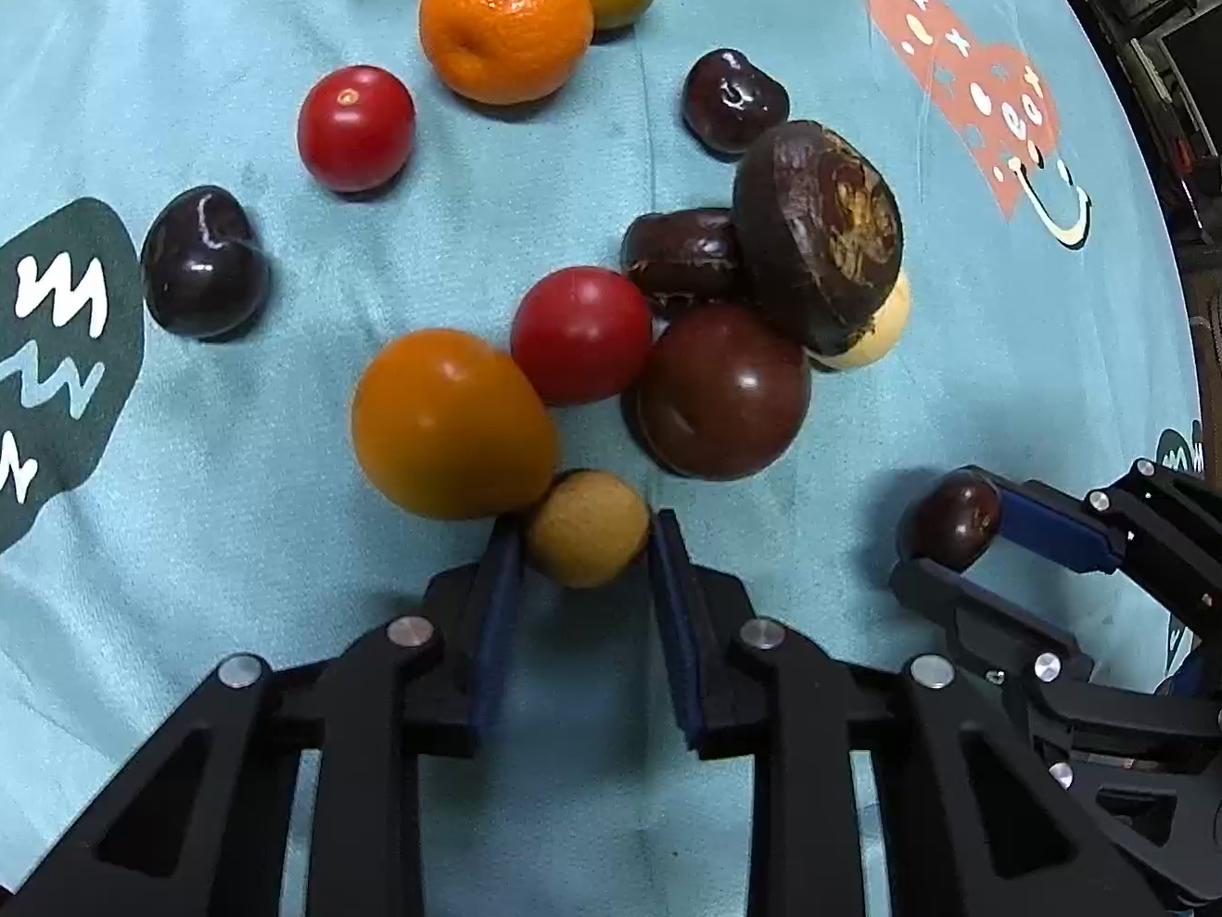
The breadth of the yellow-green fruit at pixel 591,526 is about 2 cm.
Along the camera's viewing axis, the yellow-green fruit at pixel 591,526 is 11 cm out.
